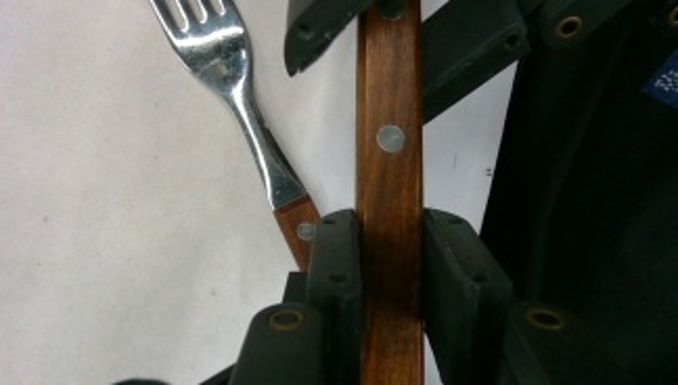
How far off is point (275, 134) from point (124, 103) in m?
0.048

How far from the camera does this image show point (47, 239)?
0.471 ft

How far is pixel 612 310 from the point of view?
0.676 ft

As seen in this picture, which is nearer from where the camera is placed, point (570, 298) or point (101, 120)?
point (101, 120)

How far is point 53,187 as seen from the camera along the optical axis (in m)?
0.144

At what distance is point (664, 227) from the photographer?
7.91 inches

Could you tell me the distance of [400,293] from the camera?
0.087 metres

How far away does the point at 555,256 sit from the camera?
0.222m

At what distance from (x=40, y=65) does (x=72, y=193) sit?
4.0 centimetres

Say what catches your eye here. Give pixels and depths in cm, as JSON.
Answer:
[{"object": "riveted wooden handle", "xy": [390, 143], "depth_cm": 8.5}, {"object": "wood-handled fork", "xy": [222, 68], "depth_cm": 15.0}]

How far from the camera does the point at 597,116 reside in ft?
0.752

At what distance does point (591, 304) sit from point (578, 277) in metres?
0.014

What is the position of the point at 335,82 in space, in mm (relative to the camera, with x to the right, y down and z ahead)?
(-1, -38, 159)

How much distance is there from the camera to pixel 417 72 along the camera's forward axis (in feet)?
0.280

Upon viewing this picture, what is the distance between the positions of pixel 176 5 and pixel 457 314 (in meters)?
0.133

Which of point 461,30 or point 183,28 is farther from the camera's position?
point 183,28

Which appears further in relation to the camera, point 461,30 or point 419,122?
point 461,30

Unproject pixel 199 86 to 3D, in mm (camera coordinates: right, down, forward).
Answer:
(-46, -34, 152)
